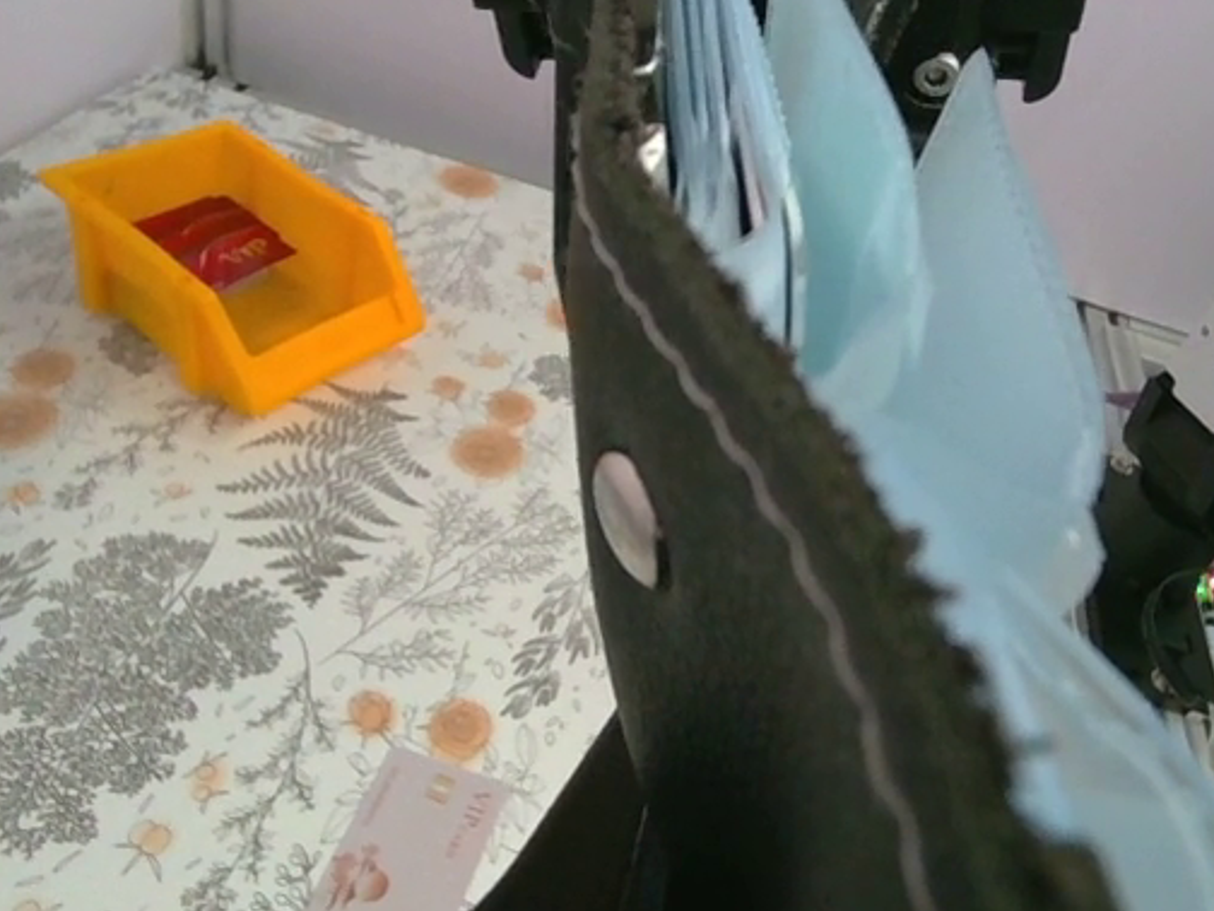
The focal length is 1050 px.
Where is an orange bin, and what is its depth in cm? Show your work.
Pixel: (326, 328)
Opposite edges: (99, 310), (375, 216)
Span in pixels = sqrt((375 - 99)^2 + (310 - 216)^2) = 292 px
Real span: about 16.8 cm
Distance from the camera = focal length * real span / span in pixels = 1050 * 16.8 / 292 = 60.4 cm
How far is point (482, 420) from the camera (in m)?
0.61
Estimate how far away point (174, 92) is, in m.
0.80
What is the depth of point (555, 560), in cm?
54.9
